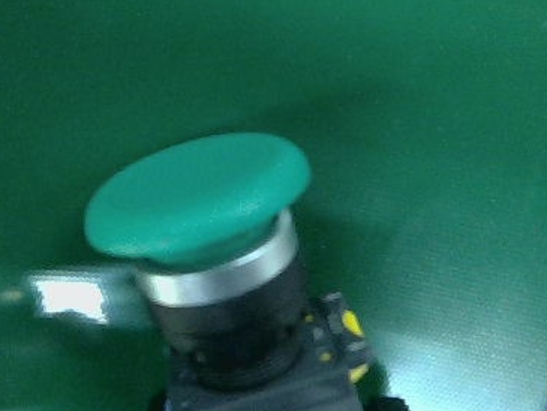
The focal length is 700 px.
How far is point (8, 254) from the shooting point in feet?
0.395

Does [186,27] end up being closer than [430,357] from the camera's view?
Yes

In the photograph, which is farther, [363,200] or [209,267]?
[363,200]

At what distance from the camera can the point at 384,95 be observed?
133 mm

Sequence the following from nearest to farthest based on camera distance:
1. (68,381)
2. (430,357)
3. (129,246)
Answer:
(129,246), (68,381), (430,357)

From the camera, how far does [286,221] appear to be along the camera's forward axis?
115 millimetres

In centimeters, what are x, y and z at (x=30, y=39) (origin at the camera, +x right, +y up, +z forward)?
(-4.0, 2.7, 11.2)

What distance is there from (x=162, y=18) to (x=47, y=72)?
22 millimetres

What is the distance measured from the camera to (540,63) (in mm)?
140

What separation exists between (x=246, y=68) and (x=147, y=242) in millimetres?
38

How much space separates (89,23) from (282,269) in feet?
0.171

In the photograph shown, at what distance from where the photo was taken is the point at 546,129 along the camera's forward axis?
0.471 ft

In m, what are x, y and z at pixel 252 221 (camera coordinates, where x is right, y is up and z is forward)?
(-0.003, -0.002, 0.109)

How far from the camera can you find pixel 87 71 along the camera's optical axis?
116 mm

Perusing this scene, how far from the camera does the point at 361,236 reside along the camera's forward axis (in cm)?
13.9

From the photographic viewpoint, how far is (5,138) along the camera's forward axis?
0.378ft

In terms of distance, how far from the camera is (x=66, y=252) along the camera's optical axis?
12.3 cm

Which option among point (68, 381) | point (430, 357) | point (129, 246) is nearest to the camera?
point (129, 246)

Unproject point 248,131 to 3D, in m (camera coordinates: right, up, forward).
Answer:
(-0.005, 0.014, 0.127)

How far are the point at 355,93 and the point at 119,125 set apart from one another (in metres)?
0.044

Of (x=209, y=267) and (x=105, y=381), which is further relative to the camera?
(x=105, y=381)

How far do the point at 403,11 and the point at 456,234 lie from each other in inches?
1.82
